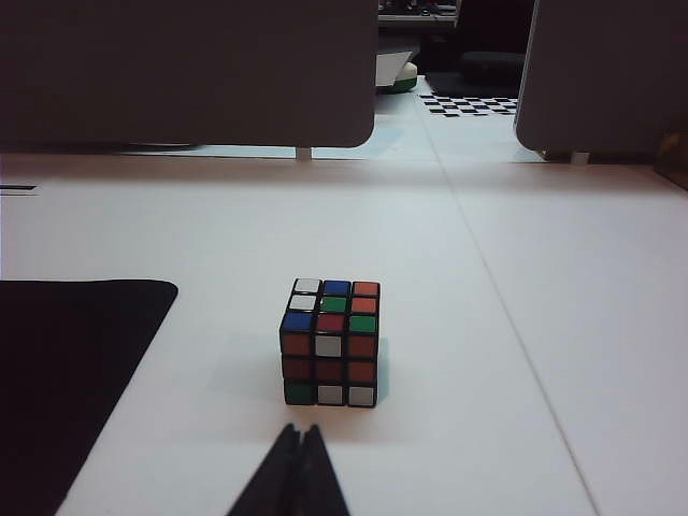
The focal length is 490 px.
Operator: Give me the range from the camera to the spot at pixel column 305, row 224.
A: 85.5 inches B: 171.4 inches C: 21.2 inches D: 42.6 inches
Robot: C
Operator: Tell me how far into the scene the spot at pixel column 95, row 161 sits, measured from the camera.
A: 13.6 inches B: 27.7 inches
Robot: B
Operator: Length of the straight line joining the cube at pixel column 330, row 345 and the spot at pixel column 621, row 229?
A: 16.2 inches B: 25.2 inches
Robot: A
Operator: Could you estimate how far the cube at pixel column 330, row 345 is from the camera?
A: 2.7 inches B: 5.5 inches C: 11.0 inches D: 1.4 inches
Robot: C
